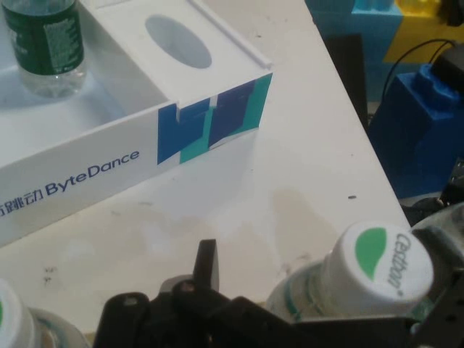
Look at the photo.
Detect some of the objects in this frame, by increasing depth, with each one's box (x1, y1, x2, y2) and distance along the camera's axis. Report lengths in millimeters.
- plastic water bottle: [0, 279, 90, 348]; 116 mm
- plastic water bottle: [266, 222, 434, 323]; 140 mm
- white cardboard box: [0, 0, 272, 246]; 359 mm
- blue plastic block: [157, 99, 210, 164]; 366 mm
- plastic water bottle: [1, 0, 86, 98]; 370 mm
- blue plastic block: [208, 81, 256, 146]; 396 mm
- blue plastic block: [368, 65, 464, 198]; 998 mm

